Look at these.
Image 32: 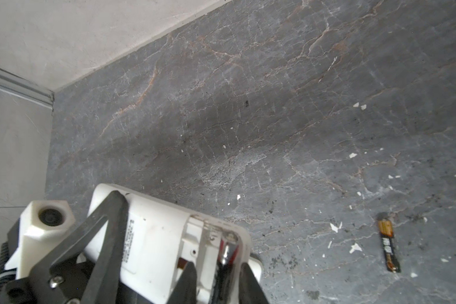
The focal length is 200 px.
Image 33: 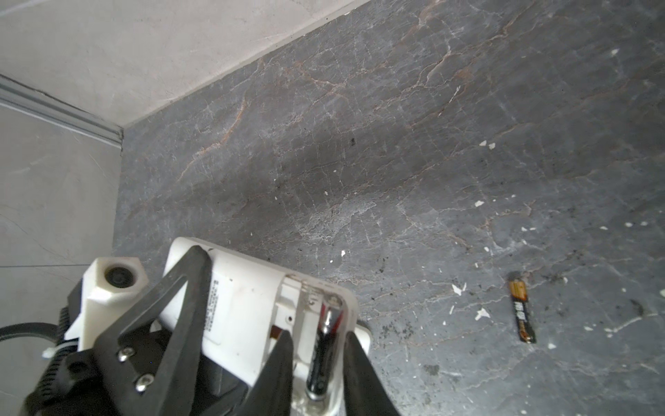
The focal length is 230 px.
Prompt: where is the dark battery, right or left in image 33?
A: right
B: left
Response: A: right

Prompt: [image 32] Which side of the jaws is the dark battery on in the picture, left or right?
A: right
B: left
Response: A: right

